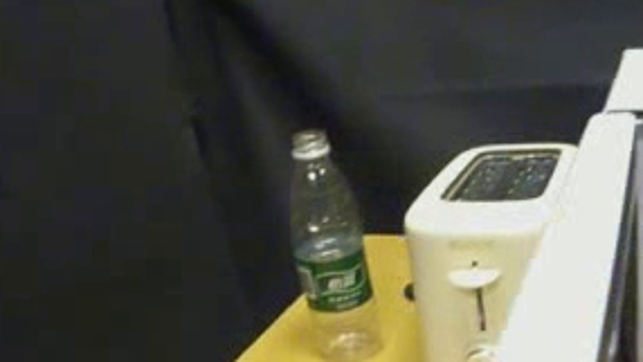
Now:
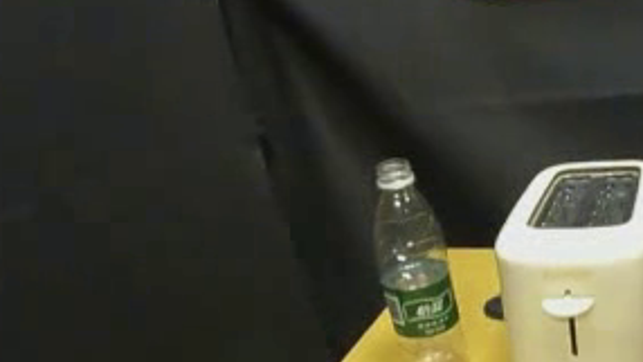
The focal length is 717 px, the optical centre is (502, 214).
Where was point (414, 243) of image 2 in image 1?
[329, 218]
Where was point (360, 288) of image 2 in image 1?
[283, 271]
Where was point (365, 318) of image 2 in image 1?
[285, 300]
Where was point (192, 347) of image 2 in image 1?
[117, 327]
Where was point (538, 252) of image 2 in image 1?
[446, 223]
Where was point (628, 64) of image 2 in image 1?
[559, 53]
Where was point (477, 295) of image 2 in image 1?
[396, 280]
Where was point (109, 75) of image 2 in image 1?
[48, 50]
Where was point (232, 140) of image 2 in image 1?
[166, 121]
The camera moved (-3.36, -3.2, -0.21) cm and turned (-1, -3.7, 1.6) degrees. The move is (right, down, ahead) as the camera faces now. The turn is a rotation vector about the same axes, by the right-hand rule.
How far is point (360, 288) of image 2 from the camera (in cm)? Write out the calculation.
Match in image 1: (283, 271)
Lens distortion: too large to triangulate
Depth by eye ≈ 100.2 cm
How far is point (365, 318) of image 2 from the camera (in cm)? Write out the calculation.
Match in image 1: (285, 300)
Lens distortion: too large to triangulate
Depth by eye ≈ 102.5 cm
